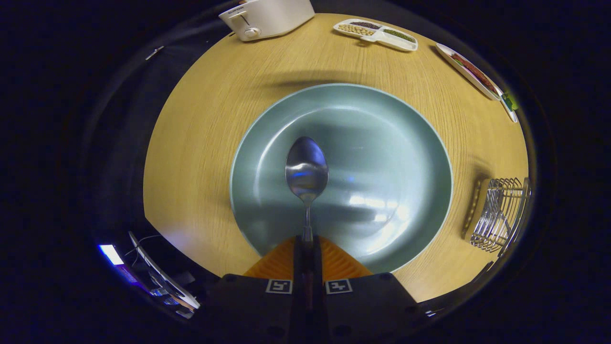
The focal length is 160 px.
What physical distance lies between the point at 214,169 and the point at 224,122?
7.2 centimetres

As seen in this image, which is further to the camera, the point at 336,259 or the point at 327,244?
the point at 327,244

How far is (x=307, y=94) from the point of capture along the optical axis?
0.124 meters

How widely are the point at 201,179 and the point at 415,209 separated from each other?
25.6 centimetres

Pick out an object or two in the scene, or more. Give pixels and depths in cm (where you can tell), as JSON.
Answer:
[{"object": "steel spoon", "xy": [306, 176], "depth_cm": 13.3}, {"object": "wire cutlery holder", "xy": [499, 214]}, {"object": "pale green plate", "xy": [401, 157], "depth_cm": 13.1}, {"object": "white toaster", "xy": [267, 16]}, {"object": "round wooden table", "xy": [200, 134], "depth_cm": 17.9}]

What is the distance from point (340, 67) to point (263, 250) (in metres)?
0.260

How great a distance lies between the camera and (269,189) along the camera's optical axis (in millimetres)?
149

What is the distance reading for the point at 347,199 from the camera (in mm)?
140

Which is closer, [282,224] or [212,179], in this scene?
[282,224]

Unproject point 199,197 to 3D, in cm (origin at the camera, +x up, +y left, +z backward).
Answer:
(-3.0, 15.0, -17.5)

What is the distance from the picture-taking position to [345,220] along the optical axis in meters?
0.140

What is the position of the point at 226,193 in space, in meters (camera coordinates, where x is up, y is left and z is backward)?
(-0.021, 0.098, -0.167)

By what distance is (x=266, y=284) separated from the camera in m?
0.060

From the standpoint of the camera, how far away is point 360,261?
130 mm

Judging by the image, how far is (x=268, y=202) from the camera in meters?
0.149

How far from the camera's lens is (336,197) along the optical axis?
14.2 centimetres

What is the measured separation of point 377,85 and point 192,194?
29.4cm

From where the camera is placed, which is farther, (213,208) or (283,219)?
(213,208)
